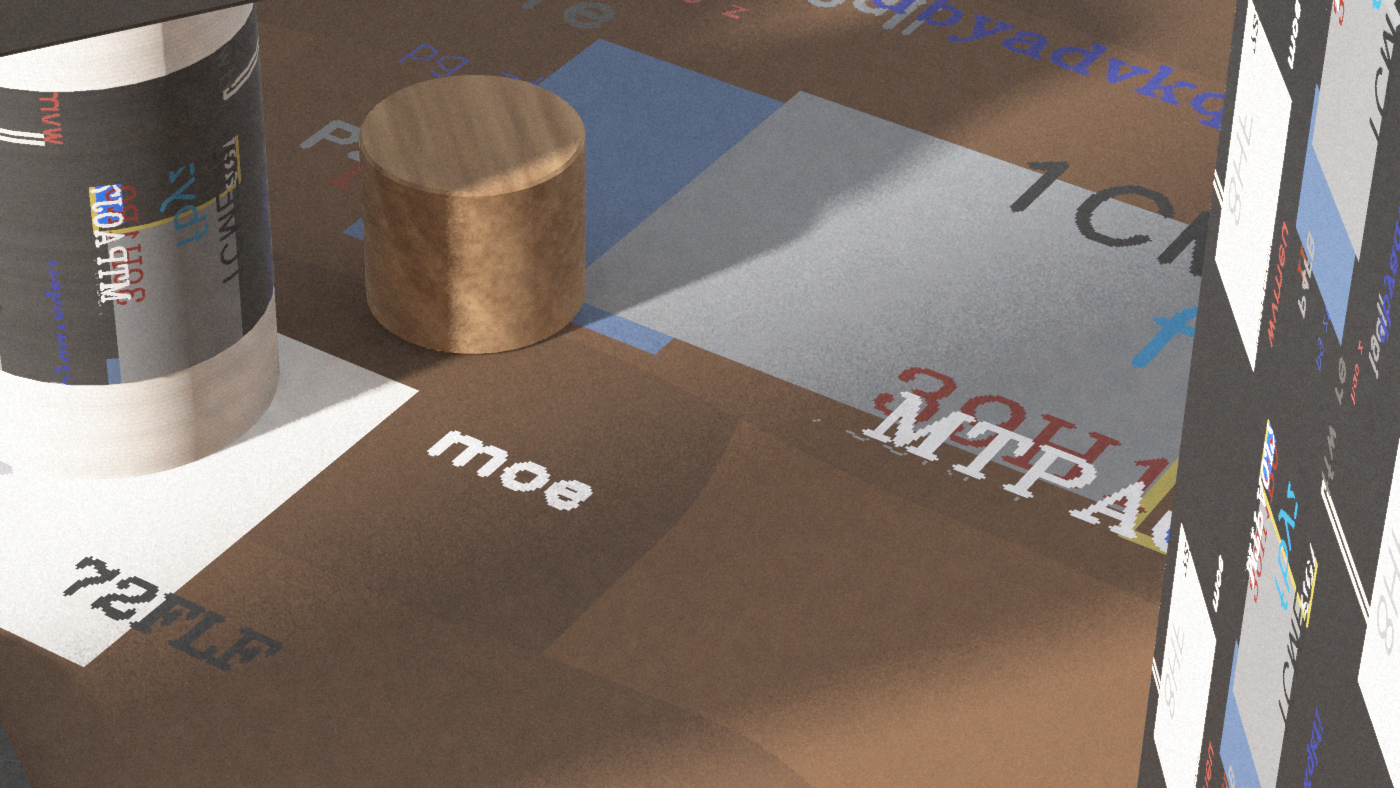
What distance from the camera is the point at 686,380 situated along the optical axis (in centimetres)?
46.6

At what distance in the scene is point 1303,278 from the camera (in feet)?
0.851

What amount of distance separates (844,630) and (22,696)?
0.099m

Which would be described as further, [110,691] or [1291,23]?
[110,691]

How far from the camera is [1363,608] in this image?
0.802ft

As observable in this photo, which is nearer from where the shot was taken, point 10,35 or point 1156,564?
point 10,35

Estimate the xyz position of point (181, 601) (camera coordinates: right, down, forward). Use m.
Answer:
(-0.064, 0.026, 0.427)

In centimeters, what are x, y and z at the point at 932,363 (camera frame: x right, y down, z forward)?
(3.2, -0.4, 47.1)

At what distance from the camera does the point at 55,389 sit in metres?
0.439

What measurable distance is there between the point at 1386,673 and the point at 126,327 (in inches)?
9.04

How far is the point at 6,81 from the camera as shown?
412mm

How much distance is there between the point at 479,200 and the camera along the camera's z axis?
0.455 metres

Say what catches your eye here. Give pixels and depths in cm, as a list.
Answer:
- cylinder (474, 213): 45.6 cm

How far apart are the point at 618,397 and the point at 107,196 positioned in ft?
0.256

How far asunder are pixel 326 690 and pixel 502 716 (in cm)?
2.2

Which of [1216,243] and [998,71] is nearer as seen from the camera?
[1216,243]

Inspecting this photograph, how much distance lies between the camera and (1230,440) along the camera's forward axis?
28.5cm

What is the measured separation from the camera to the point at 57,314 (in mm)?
431
